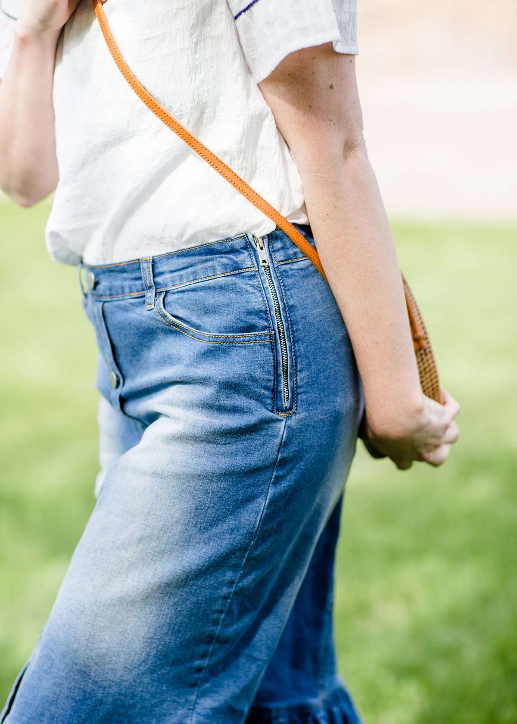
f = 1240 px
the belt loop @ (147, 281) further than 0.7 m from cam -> yes
